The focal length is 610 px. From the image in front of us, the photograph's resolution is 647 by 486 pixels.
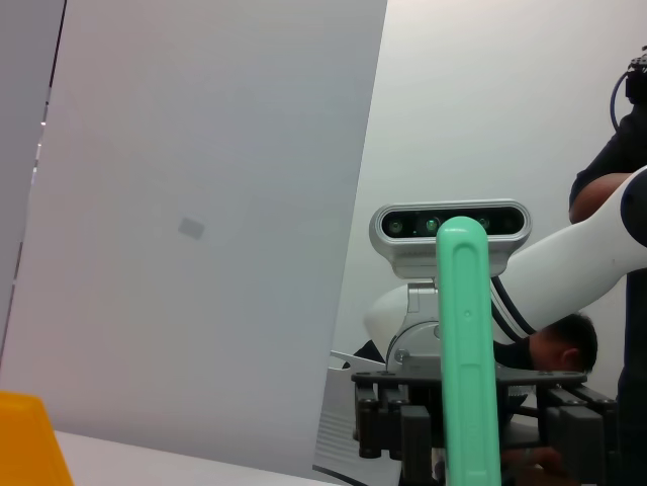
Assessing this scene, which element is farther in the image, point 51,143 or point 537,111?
point 537,111

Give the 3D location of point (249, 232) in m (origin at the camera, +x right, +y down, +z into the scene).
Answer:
(-0.087, -0.018, 0.792)

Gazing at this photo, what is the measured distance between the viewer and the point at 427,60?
2065 mm

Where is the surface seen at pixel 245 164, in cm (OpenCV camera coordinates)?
(-9.2, -10.5, 79.2)

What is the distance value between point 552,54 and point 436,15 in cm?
40.9

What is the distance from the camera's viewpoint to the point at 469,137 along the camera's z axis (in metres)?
2.061

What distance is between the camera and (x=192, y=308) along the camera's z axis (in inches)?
30.87

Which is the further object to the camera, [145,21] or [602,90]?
[602,90]

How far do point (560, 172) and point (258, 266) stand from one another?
159.2cm

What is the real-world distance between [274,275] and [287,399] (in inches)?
6.27

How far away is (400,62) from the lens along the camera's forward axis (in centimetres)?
206.4

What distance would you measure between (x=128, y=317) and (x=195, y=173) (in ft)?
0.655

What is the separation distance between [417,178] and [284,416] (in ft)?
4.573

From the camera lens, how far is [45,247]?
769 mm

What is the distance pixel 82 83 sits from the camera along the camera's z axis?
777 mm

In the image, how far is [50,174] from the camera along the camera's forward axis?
77.1 cm

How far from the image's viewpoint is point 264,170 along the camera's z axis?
79.4 cm

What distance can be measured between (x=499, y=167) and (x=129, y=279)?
5.158 ft

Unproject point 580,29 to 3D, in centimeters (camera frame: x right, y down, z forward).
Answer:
(88.6, -72.6, 208.9)

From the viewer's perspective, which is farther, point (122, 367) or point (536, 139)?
point (536, 139)

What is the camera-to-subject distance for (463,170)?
81.15 inches
